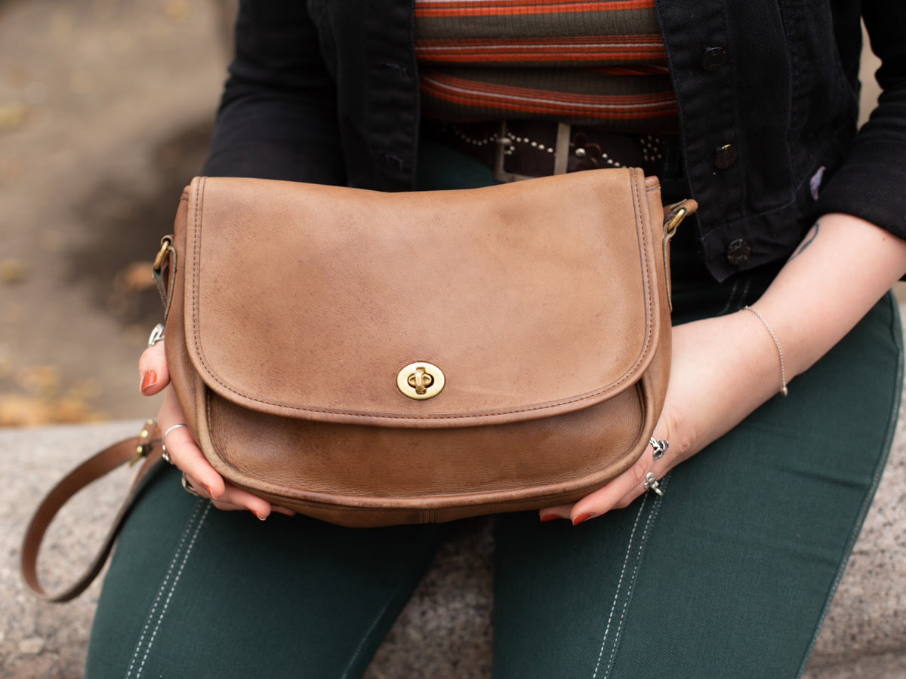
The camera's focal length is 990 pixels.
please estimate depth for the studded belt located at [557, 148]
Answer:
0.660 m
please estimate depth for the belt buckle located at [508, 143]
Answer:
0.675 m
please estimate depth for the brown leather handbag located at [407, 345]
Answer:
0.547 m
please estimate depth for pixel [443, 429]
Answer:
0.542 m
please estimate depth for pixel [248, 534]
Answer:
0.655 m
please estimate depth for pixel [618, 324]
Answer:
0.552 m
